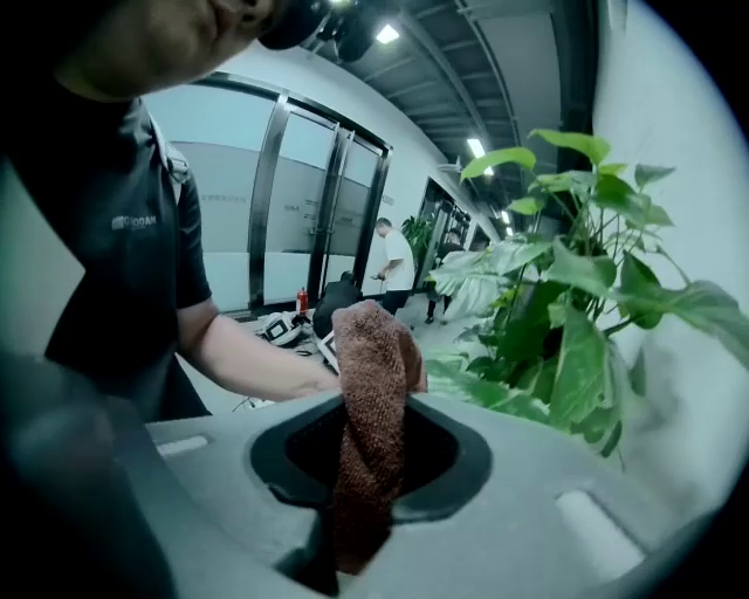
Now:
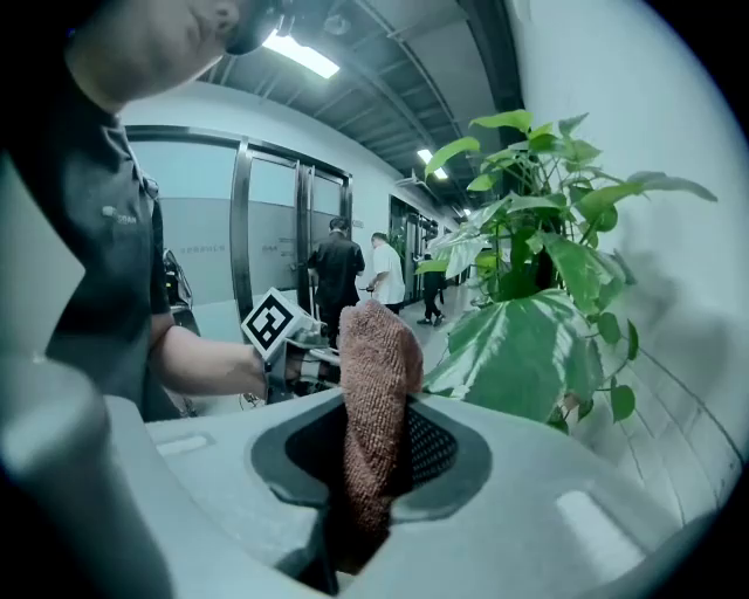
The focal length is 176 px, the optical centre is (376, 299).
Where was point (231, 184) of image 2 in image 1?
[263, 136]
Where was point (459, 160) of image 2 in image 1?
[508, 165]
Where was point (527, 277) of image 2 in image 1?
[536, 336]
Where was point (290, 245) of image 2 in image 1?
[313, 208]
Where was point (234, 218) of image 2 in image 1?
[261, 171]
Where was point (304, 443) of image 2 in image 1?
on the gripper
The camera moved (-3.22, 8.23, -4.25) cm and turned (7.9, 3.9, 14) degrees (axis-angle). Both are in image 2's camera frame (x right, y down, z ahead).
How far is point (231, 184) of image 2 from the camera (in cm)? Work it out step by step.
In image 1: (263, 136)
Lens distortion: too large to triangulate
Depth ≈ 133.3 cm
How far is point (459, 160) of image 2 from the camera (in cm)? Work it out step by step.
In image 1: (508, 165)
Lens distortion: too large to triangulate
Depth ≈ 262.6 cm
